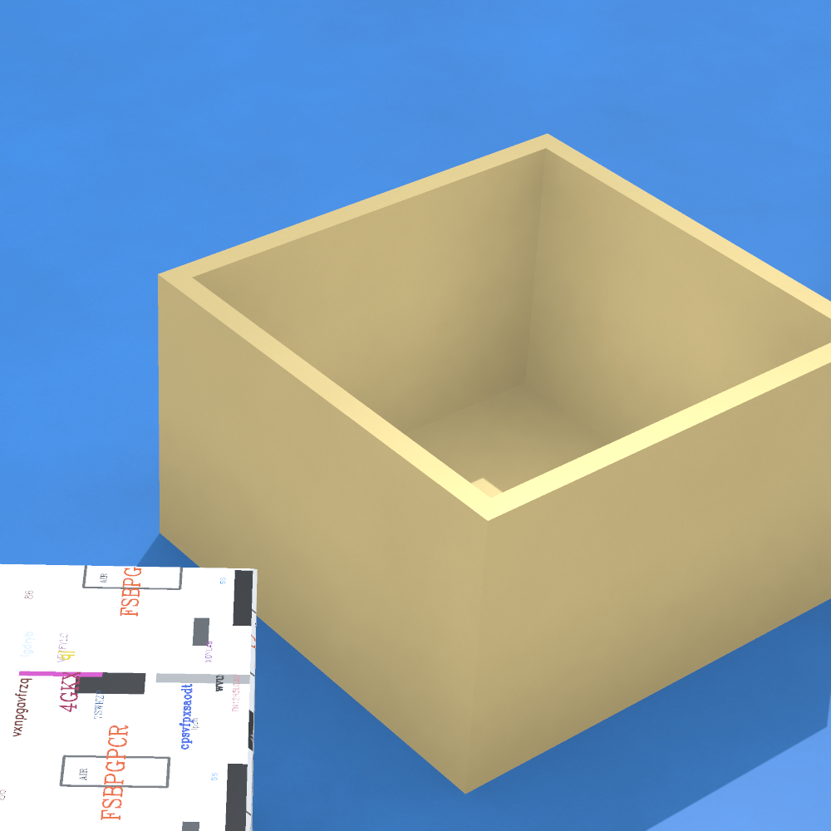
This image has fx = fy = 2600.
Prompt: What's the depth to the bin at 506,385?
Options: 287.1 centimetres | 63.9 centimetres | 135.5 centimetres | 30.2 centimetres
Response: 63.9 centimetres

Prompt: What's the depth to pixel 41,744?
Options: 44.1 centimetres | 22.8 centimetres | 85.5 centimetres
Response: 44.1 centimetres

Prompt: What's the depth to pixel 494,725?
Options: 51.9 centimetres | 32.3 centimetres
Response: 51.9 centimetres

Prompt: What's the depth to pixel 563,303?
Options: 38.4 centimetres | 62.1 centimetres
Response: 62.1 centimetres

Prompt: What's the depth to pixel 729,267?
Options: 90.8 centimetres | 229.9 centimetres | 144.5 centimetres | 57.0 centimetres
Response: 57.0 centimetres

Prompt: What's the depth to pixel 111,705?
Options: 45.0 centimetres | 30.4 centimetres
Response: 45.0 centimetres

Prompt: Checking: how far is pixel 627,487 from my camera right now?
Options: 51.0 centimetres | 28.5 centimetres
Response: 51.0 centimetres

